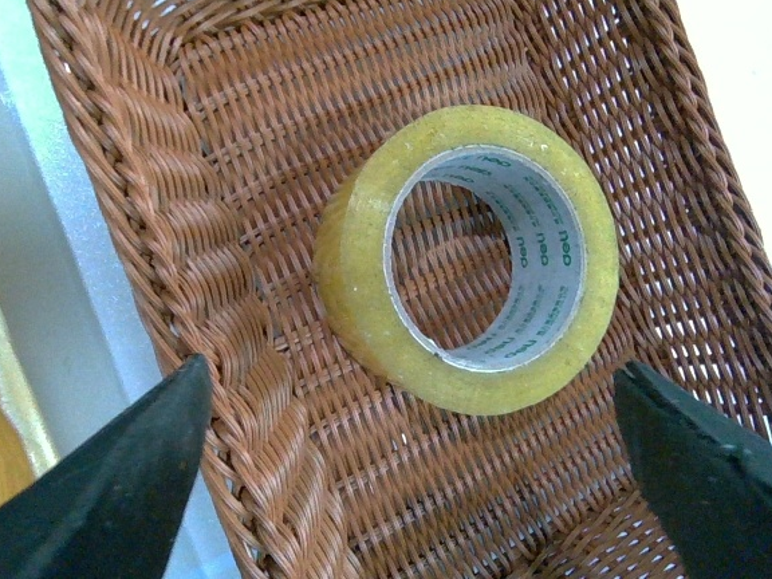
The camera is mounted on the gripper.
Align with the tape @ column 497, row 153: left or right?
Right

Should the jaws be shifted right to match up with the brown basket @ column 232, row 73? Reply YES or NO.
NO

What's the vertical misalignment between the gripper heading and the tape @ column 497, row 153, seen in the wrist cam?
0.6 cm up

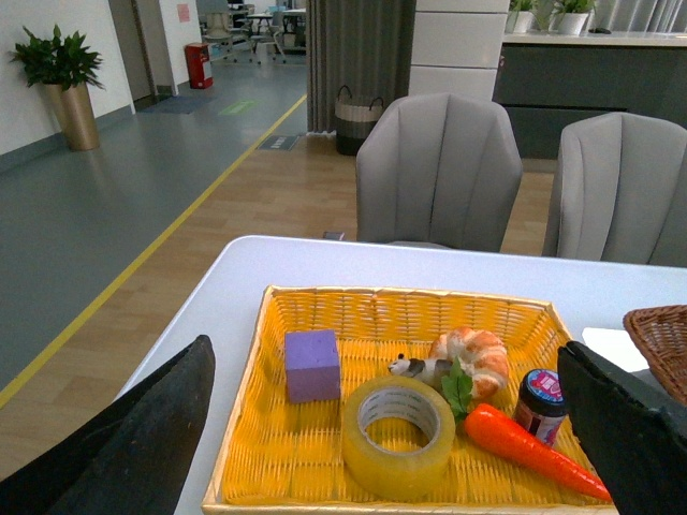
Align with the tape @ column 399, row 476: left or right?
Right

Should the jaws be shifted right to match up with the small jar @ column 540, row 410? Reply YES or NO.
YES

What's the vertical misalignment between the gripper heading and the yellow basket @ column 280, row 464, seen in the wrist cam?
32.2 cm down

